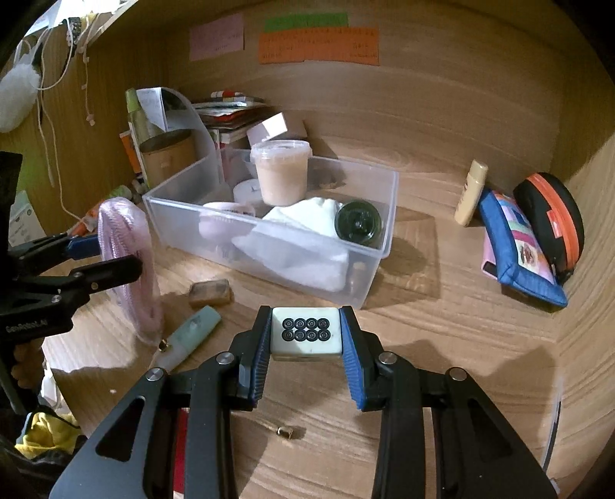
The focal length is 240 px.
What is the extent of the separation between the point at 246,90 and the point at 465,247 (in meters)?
0.448

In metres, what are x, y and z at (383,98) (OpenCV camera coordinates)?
(0.121, -0.238, 0.284)

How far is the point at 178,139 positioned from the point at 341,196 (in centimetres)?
25.6

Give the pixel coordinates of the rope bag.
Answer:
(127, 230)

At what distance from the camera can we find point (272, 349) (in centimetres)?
10.1

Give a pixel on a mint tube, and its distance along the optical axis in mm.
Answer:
(188,338), 170 mm

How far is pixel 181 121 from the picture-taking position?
0.311 m

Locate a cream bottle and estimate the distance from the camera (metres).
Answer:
(471, 192), 0.265 metres

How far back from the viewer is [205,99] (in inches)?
13.75

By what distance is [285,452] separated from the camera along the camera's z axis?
0.388 ft

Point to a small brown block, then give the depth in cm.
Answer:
[210,292], 20.8 cm

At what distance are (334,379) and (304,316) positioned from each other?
82mm

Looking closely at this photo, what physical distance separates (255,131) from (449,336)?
0.371m

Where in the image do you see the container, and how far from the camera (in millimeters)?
(392,215), 190 millimeters

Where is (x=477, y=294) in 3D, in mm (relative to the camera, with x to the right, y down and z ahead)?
(195, 43, 211)

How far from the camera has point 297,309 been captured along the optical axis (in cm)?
11.5

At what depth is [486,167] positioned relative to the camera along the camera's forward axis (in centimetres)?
23.5

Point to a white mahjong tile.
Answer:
(306, 346)

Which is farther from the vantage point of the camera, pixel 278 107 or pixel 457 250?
pixel 278 107

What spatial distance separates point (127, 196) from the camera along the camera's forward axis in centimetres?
35.6

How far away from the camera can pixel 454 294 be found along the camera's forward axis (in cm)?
21.4

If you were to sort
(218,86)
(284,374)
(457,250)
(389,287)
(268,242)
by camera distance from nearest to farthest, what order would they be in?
(284,374)
(268,242)
(389,287)
(457,250)
(218,86)

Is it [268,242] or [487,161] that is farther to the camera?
[487,161]
